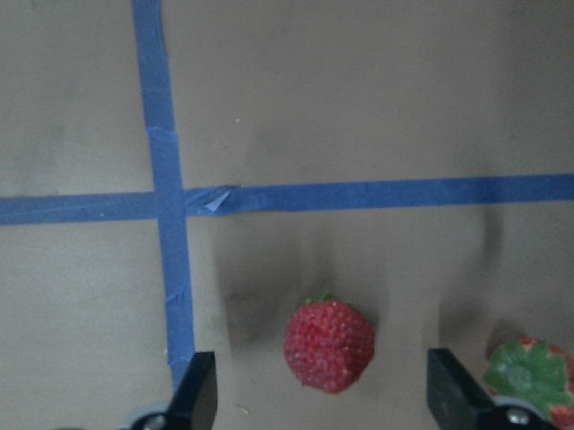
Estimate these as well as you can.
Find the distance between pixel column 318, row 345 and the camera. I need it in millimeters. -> about 139 millimetres
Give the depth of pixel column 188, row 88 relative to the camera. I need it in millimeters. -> about 141 millimetres
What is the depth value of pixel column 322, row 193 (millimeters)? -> about 150 millimetres
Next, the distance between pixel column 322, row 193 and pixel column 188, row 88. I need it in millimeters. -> about 59 millimetres
